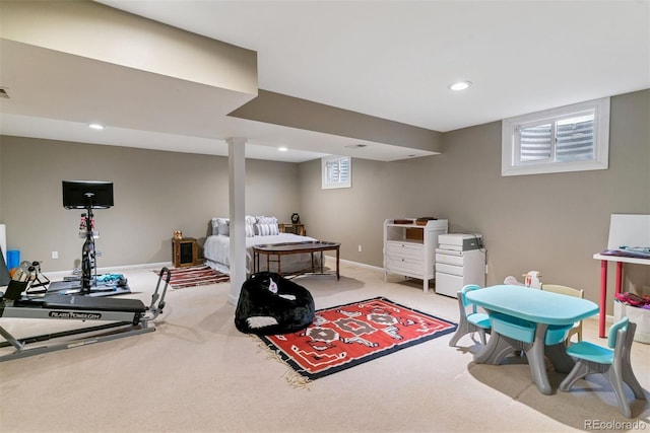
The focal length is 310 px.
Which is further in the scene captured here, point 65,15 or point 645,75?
point 645,75

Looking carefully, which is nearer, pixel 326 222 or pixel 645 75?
pixel 645 75

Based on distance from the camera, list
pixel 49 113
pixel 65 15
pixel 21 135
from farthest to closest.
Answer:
pixel 21 135 → pixel 49 113 → pixel 65 15

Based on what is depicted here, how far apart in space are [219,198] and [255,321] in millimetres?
4736

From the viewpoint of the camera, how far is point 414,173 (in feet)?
17.3

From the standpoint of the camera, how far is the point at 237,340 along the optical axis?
2883 millimetres

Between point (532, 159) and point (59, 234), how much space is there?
7712 millimetres

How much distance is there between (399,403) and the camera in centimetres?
196

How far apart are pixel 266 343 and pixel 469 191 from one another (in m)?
3.52

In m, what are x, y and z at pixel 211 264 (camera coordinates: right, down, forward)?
(-2.36, 1.00, 6.39)

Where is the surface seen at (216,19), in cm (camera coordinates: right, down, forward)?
(-66, -120, 187)

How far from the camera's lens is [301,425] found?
5.77ft

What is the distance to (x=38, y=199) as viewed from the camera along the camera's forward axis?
17.6 feet

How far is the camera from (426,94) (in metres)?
3.16

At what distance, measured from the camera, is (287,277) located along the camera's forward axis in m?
5.46

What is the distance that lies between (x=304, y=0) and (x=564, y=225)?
3737mm

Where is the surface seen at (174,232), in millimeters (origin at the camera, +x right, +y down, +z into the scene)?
(-3245, 350, 6590)

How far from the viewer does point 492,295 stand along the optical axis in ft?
7.98

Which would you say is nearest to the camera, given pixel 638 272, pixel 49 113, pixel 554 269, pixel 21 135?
pixel 49 113

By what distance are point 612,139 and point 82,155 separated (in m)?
7.93

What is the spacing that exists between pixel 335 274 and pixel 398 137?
2751 mm

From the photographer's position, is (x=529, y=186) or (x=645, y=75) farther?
(x=529, y=186)

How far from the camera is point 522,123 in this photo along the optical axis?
388cm
